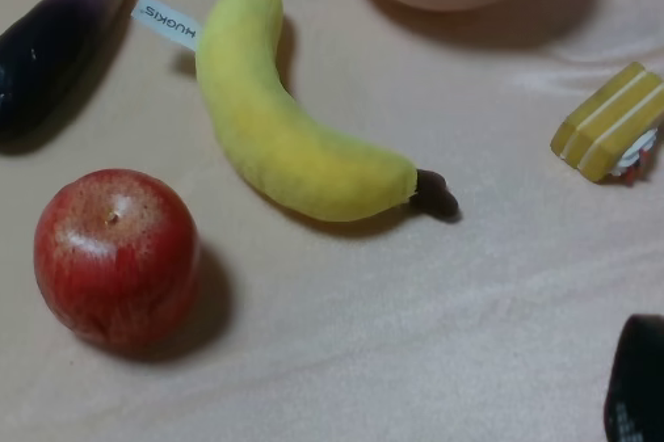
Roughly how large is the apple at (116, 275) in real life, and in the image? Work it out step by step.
Actual size ≈ 8.2 cm
Edges: (116, 169), (116, 350)
Size in the image = 350 - 169 = 181 px
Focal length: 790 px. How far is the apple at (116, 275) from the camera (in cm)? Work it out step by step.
Distance from the camera = focal length × actual size / size in the image = 790 × 8.2 / 181 = 35.8 cm
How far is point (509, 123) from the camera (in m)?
0.447
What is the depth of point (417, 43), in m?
0.476
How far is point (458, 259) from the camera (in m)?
0.403
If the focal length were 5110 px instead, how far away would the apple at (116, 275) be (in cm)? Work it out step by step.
Distance from the camera = focal length × actual size / size in the image = 5110 × 8.2 / 181 = 231.5 cm
